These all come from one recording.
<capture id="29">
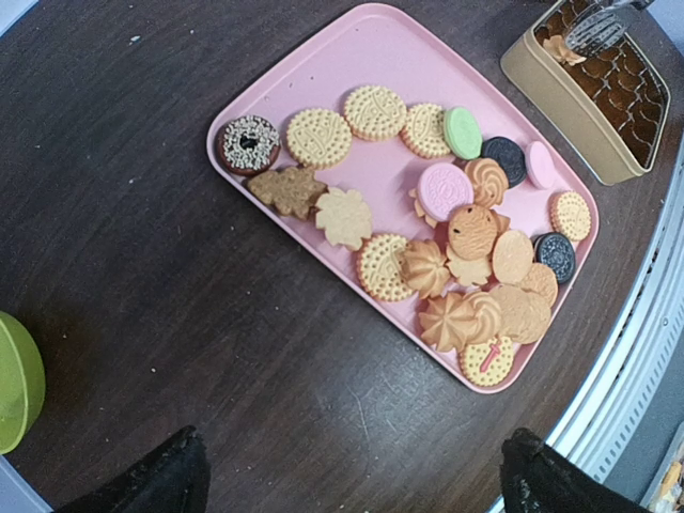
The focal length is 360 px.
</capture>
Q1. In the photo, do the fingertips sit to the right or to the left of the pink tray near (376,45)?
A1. Left.

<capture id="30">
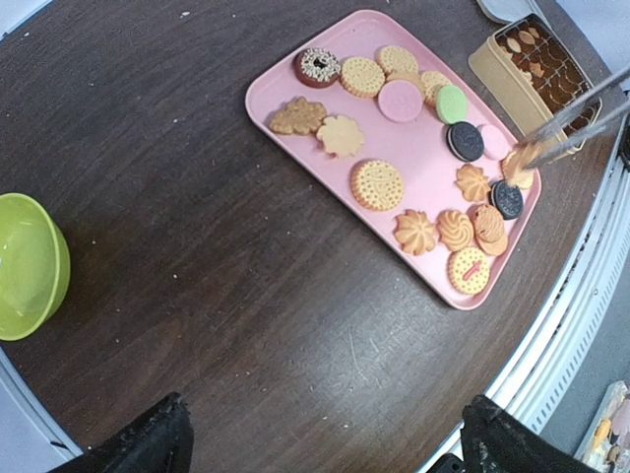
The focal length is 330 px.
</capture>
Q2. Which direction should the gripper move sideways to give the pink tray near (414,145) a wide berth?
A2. Left.

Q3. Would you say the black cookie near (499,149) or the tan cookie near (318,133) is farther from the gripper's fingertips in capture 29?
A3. The black cookie.

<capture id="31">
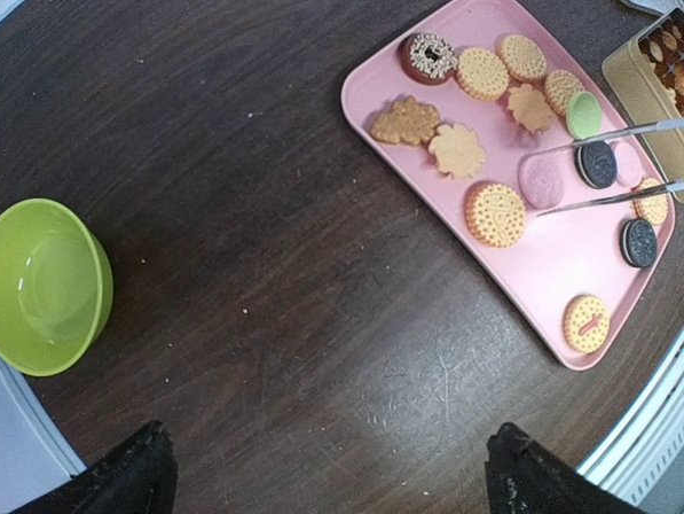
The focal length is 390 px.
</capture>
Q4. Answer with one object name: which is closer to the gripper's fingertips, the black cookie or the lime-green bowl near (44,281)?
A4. The lime-green bowl.

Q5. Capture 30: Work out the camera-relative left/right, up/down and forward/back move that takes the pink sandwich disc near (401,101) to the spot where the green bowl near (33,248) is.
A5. Left 332 millimetres, down 147 millimetres and back 90 millimetres.

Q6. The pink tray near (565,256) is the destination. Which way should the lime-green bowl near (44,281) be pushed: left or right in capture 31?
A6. Right.

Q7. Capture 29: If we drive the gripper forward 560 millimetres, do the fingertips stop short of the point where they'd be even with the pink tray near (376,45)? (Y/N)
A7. N.

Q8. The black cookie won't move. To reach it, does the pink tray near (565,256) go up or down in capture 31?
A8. Up.

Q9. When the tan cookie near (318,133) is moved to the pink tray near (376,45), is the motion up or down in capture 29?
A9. Up.

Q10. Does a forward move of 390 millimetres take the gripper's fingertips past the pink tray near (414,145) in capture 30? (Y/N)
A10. Y.

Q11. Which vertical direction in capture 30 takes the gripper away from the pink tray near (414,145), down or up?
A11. Down.

